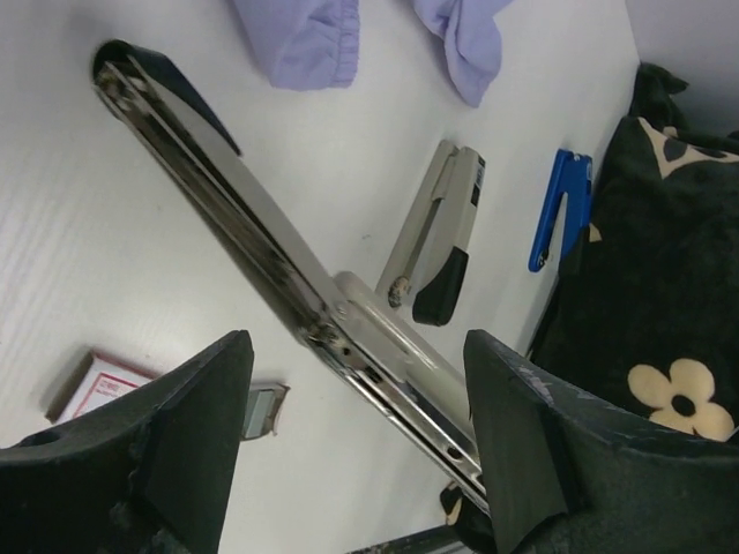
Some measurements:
Query: How far away from the viewer does point (395, 478) sit?
Result: By my estimate, point (395, 478) is 21.7 inches from the camera.
Query: In this picture, how far from the camera is point (605, 189)?
Result: The image puts point (605, 189) at a depth of 26.7 inches.
Query: For this image, is point (560, 169) less than 50 inches away from the camera? Yes or no?
Result: yes
Query: What's the distance to point (633, 321) from the camera position?
Result: In this image, the depth of point (633, 321) is roughly 23.8 inches.
Query: Could you estimate how far point (725, 112) is from the camera?
Result: The z-distance from the camera to point (725, 112) is 27.8 inches.
Query: Between point (79, 68) and point (577, 40), which is nearer the lens?
Result: Depth-wise, of point (577, 40) and point (79, 68), the nearer is point (79, 68).
